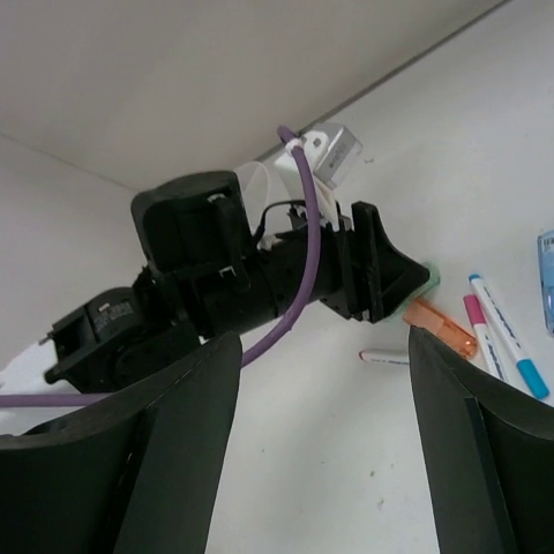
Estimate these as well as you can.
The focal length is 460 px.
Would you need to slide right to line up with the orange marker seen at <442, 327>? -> Yep.
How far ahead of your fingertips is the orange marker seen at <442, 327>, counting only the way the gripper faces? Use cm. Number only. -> 15.4
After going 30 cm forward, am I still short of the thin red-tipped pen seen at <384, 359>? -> Nope.
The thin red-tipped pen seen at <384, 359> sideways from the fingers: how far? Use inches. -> 2.0 right
